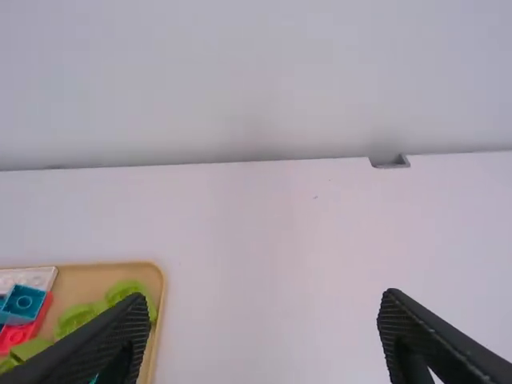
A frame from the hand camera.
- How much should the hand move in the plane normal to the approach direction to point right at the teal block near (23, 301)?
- Move the gripper 25.6 centimetres left and 17.4 centimetres down.
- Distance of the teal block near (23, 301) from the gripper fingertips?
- The teal block near (23, 301) is 35.6 centimetres away.
